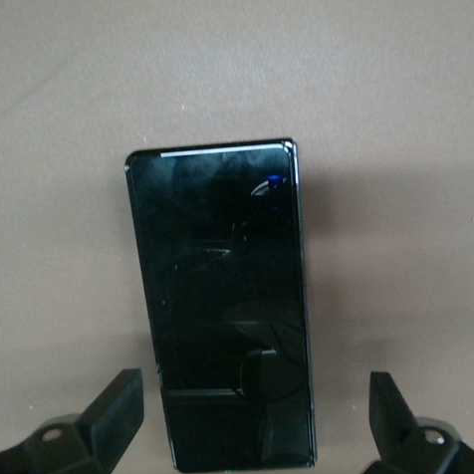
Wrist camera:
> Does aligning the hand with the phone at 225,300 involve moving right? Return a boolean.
False
